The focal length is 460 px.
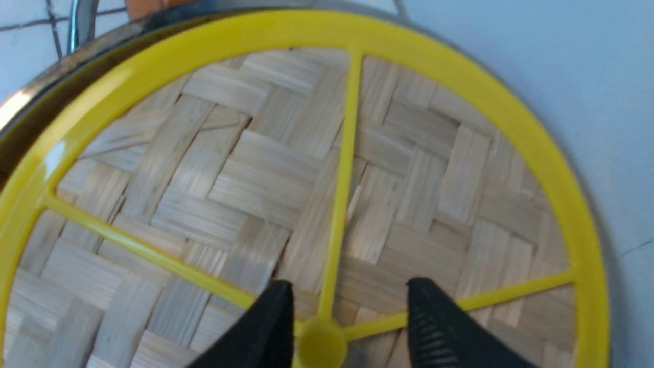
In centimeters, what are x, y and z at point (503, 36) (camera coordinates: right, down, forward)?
(7.3, -6.9, 20.6)

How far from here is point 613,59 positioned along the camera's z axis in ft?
0.550

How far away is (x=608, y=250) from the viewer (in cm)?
18.9

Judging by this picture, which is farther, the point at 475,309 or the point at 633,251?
the point at 633,251

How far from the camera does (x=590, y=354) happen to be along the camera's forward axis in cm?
15.2

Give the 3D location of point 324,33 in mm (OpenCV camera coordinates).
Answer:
(-5, -61, 178)

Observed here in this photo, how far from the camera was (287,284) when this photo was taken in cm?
11.3

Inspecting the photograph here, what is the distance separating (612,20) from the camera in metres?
0.164

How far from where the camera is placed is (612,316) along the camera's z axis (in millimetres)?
178

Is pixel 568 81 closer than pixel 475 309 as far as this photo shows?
No

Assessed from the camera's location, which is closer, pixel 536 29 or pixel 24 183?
pixel 24 183

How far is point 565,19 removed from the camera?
0.584ft

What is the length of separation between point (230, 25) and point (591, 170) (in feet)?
0.506

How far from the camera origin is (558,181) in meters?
0.168

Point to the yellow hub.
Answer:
(322,347)

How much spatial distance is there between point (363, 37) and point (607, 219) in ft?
0.404

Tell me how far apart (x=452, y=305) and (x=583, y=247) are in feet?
0.290
